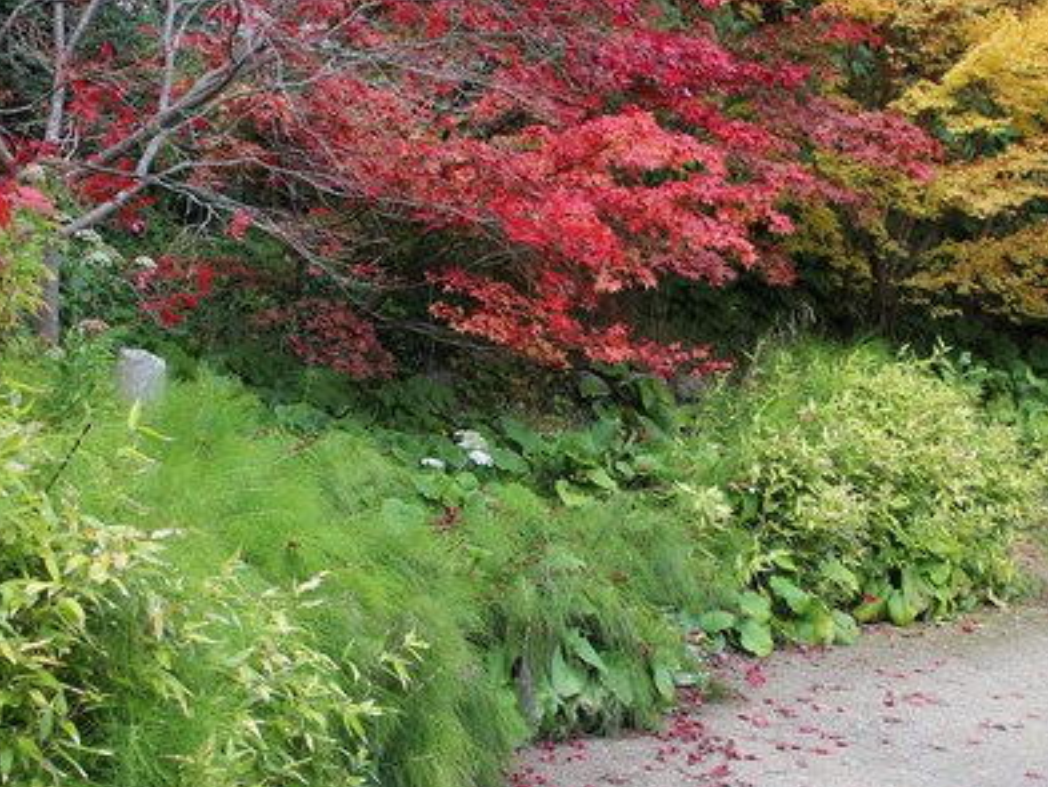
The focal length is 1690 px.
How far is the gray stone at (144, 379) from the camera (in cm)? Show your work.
Edge pixels: (141, 348), (141, 403)
Actual size: about 18.4 cm
Size in pixels = 403 - 348 = 55 px
Depth = focal length * actual size / size in pixels = 1690 * 18.4 / 55 = 565.4 cm
